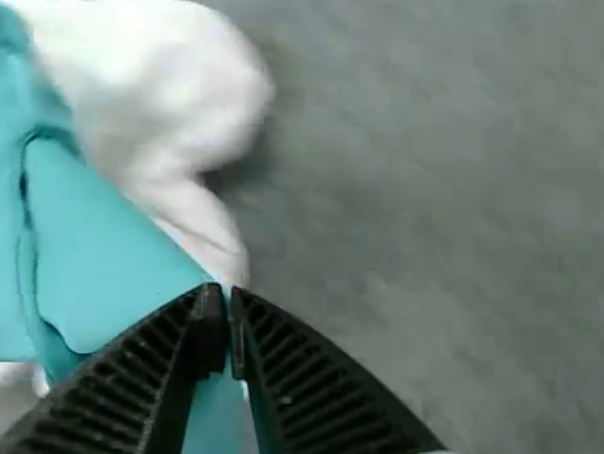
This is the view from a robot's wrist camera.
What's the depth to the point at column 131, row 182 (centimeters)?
roughly 30.8 centimeters

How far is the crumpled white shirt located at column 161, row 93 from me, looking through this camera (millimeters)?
roughly 302 millimeters

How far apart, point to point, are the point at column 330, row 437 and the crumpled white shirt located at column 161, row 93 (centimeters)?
roughly 24.9 centimeters

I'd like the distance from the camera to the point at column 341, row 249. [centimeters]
roughly 32.9 centimeters

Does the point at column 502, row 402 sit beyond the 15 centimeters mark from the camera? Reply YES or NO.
YES

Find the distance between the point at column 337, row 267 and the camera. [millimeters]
roughly 327 millimeters

